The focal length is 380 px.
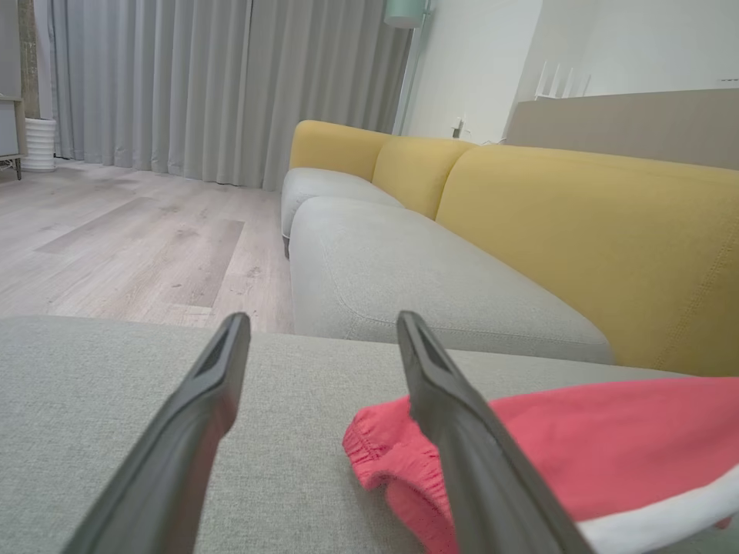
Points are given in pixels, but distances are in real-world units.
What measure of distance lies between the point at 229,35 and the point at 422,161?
7.484ft

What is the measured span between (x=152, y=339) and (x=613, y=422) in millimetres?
384

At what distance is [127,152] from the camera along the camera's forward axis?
3134mm

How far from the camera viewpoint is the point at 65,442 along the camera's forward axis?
8.56 inches

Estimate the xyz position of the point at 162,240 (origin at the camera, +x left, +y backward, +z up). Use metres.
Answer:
(0.973, -1.668, 0.175)

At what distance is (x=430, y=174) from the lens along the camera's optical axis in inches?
71.78

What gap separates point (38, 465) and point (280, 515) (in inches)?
6.05

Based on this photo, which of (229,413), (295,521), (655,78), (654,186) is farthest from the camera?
(655,78)

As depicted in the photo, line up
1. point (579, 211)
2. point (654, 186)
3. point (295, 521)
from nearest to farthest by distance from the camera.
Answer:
point (295, 521) → point (654, 186) → point (579, 211)

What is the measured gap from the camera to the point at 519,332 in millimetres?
687

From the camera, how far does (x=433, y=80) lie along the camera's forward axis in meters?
2.851

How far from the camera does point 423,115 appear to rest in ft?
9.604

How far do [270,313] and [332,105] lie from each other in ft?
9.027

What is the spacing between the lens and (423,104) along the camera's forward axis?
2957 mm

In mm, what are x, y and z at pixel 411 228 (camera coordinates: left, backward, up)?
(-123, -1175, 148)

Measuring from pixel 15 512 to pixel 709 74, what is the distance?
179.5 centimetres

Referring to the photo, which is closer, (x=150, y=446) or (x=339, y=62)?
(x=150, y=446)

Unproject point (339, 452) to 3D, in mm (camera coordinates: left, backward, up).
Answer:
(22, -265, -127)

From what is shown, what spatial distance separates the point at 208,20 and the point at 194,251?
2.451 meters

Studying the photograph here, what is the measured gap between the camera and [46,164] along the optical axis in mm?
2402

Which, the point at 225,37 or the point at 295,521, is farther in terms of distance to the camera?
the point at 225,37

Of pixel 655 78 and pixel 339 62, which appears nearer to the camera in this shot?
pixel 655 78

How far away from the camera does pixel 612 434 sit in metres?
0.221
